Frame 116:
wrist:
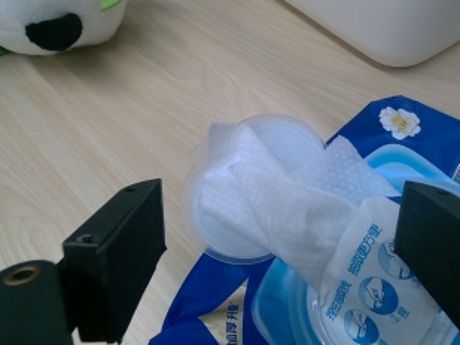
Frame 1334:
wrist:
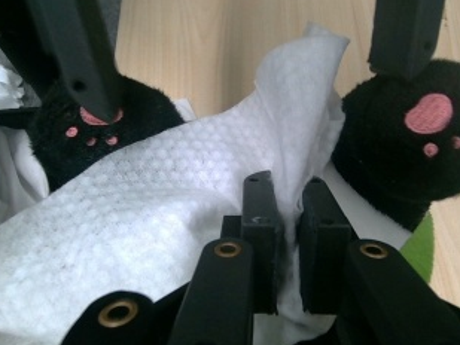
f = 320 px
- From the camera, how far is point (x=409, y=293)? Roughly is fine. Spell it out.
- five centimetres
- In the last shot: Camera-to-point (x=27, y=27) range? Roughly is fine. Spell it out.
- thirty-seven centimetres
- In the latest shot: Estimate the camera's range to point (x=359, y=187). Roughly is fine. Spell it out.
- nine centimetres
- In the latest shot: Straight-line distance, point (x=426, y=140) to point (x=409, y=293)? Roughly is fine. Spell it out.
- five centimetres
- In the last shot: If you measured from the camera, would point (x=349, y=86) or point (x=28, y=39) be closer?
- point (x=349, y=86)
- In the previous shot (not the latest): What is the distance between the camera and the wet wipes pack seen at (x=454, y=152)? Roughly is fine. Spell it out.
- fifteen centimetres
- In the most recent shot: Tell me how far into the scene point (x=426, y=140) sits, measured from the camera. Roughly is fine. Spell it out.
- nine centimetres
